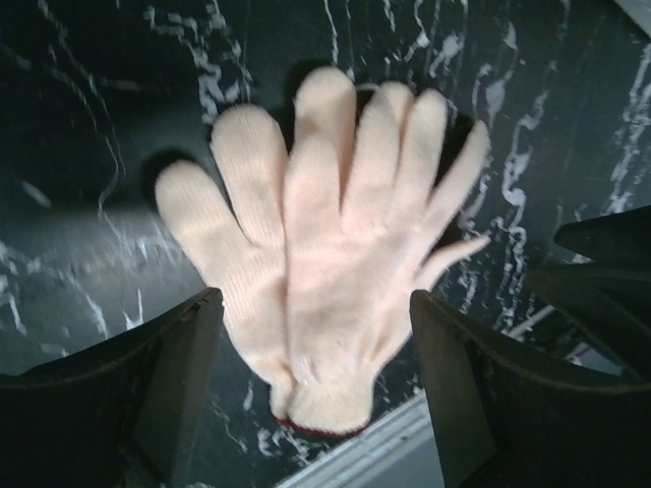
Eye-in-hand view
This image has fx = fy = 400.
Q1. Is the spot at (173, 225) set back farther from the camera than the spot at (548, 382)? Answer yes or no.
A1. yes

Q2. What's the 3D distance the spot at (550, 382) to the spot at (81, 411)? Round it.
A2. about 3 inches

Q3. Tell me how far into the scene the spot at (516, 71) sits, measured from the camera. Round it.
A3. about 9 inches

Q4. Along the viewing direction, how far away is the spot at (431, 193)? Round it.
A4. about 9 inches

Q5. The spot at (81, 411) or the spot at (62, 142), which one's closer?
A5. the spot at (81, 411)

